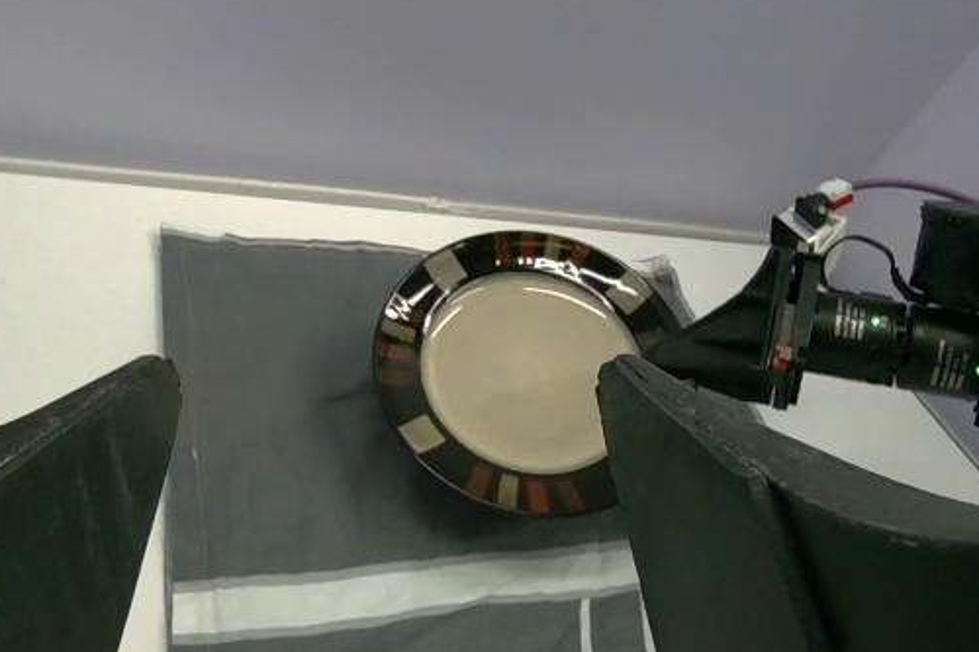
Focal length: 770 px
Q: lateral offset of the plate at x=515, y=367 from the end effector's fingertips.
76mm to the right.

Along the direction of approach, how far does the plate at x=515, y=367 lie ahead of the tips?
214mm.

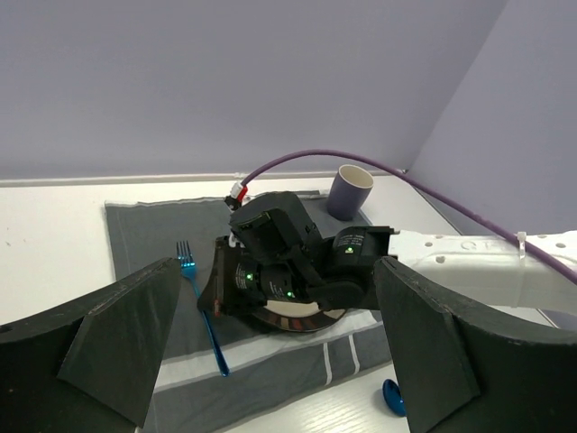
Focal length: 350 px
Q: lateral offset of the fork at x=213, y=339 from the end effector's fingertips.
100mm to the left.

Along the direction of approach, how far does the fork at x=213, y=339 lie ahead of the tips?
96mm.

